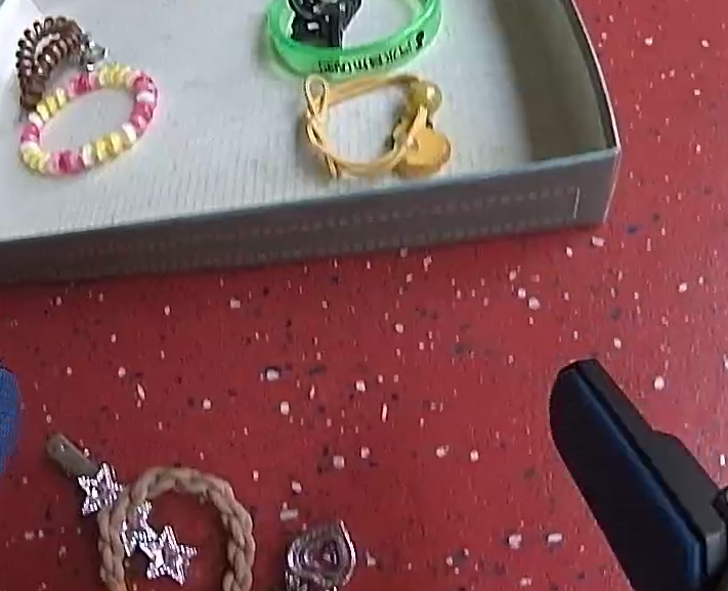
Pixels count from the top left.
From where the picture was taken, the silver clip @ (x=315, y=576) is about 15.6 cm away.
The camera sees the star clip @ (x=136, y=525) at a depth of 16.8 cm.
The grey tray @ (x=239, y=243) and pixel (x=391, y=566) differ in depth, and the closer of them is pixel (x=391, y=566).
The distance between the camera and pixel (x=498, y=441) comes out to 17.0 cm.
Pixel (x=624, y=480) lies at roughly 8.8 cm from the camera.
For pixel (x=595, y=538) versus pixel (x=270, y=319), closer to the camera is pixel (x=595, y=538).
